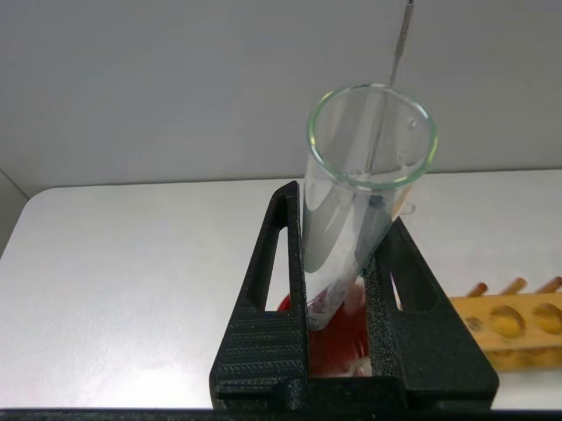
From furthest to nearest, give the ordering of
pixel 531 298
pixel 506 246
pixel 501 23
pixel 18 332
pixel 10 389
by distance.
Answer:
pixel 506 246, pixel 18 332, pixel 10 389, pixel 501 23, pixel 531 298

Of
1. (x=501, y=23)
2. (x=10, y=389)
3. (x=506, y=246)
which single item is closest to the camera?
(x=501, y=23)

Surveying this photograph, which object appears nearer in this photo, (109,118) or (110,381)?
(110,381)

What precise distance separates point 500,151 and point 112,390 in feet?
1.484

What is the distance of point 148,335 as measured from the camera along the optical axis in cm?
34.4

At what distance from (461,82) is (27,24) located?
36.3cm

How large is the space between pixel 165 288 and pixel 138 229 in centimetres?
7.9

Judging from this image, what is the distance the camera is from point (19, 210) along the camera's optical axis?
487mm

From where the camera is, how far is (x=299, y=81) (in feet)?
1.101

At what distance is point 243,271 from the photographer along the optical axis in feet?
1.236

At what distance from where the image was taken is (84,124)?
373mm

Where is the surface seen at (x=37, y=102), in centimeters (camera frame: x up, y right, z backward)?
(9.9, -22.4, -35.2)

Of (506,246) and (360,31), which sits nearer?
(360,31)

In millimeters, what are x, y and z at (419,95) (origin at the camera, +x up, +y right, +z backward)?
(108, 130, -348)

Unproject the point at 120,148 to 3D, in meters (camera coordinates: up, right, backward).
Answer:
(0.065, -0.167, -0.400)

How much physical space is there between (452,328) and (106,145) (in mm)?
397

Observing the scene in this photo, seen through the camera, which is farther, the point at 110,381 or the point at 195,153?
the point at 195,153

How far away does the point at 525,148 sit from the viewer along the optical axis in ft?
1.335

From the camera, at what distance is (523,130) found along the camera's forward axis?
0.385 m

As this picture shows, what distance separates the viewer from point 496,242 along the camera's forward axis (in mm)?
380

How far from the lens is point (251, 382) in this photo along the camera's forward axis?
0.069 meters

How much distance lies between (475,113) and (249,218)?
0.837 feet

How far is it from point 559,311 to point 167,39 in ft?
1.159
